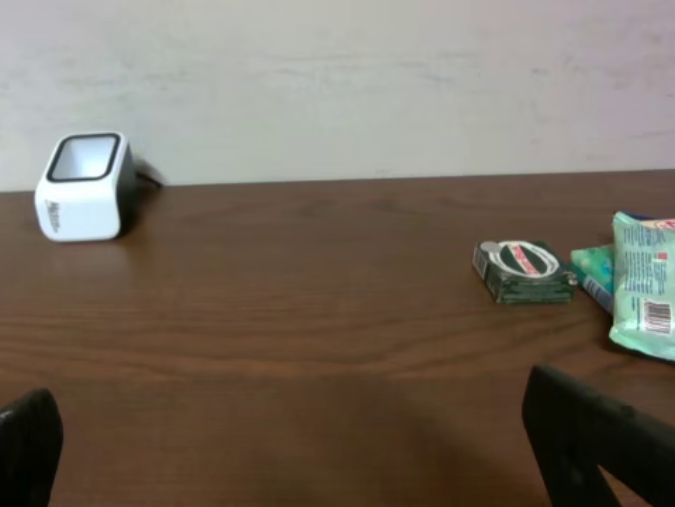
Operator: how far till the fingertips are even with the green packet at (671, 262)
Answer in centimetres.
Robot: 22.3 centimetres or so.
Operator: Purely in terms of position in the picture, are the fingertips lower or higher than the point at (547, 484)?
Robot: In the picture, the fingertips appear higher than the point at (547, 484).
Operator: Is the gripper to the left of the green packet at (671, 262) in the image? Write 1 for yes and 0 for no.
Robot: 1
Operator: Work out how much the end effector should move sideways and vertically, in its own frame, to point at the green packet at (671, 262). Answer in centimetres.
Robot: It's 28.2 centimetres to the right and 7.1 centimetres down in the gripper's frame.
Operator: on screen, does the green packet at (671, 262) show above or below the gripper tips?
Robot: The green packet at (671, 262) appears above the gripper tips in the photo.
